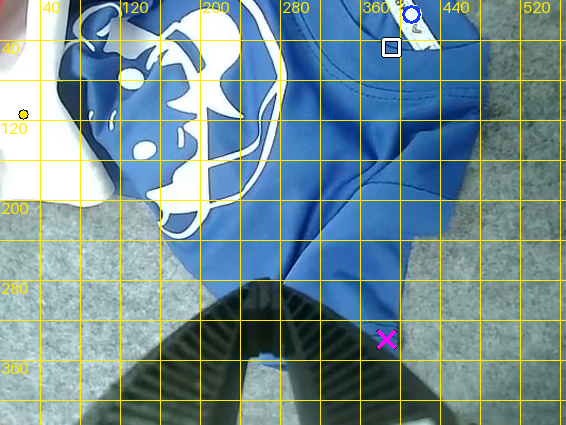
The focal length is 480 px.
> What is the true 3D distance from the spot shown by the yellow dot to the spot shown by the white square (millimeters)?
172
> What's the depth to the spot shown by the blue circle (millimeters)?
220
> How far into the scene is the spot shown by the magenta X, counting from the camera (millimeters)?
234
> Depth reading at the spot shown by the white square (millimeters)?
224
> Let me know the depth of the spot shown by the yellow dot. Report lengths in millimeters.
223
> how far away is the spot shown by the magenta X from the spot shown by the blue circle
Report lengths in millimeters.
155
